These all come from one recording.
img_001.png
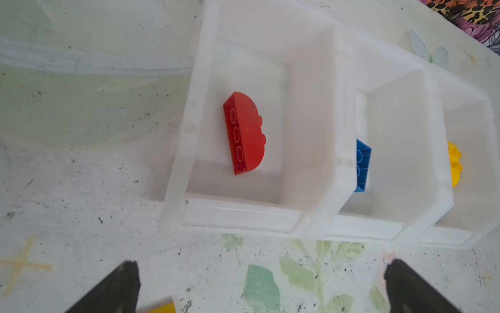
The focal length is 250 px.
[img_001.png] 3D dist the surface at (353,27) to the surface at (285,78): 8 centimetres
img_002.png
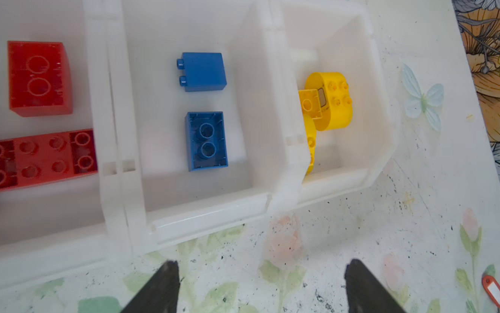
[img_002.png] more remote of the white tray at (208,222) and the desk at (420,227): The desk
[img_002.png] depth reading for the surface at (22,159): 18 centimetres
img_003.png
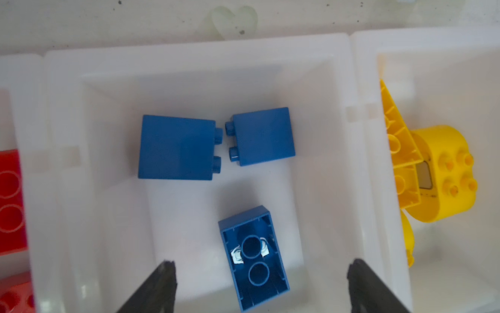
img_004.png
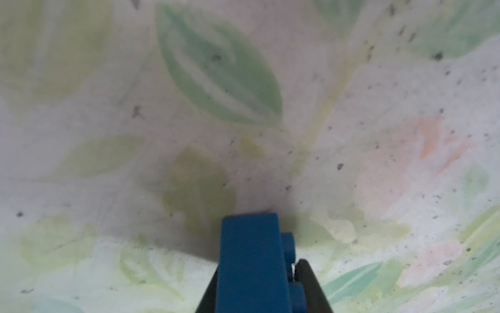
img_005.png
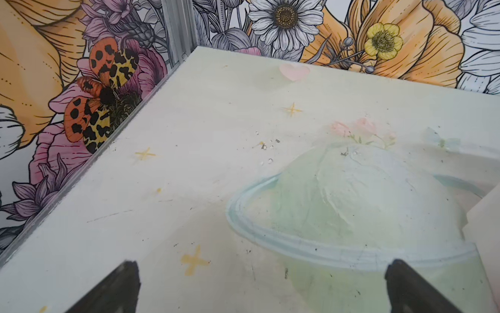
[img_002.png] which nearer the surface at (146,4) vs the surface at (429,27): The surface at (146,4)
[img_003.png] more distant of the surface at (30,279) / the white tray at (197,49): The surface at (30,279)
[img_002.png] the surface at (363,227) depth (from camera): 31 centimetres
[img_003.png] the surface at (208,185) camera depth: 18 centimetres
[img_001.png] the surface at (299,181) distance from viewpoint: 23 centimetres
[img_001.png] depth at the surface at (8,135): 18 centimetres
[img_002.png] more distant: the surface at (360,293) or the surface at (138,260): The surface at (138,260)
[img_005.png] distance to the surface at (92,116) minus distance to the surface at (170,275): 12 centimetres
